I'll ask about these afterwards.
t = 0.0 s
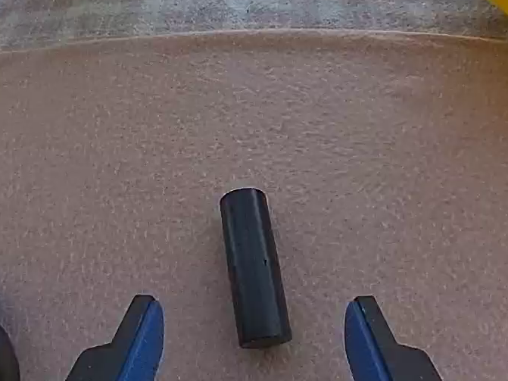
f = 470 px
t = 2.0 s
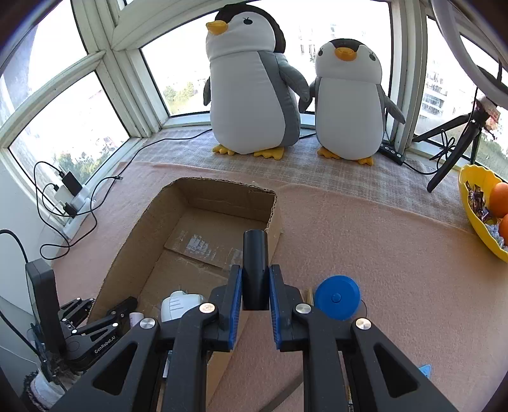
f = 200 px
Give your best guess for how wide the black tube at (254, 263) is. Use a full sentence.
The black tube at (254, 263) has a width of 1.5 cm.
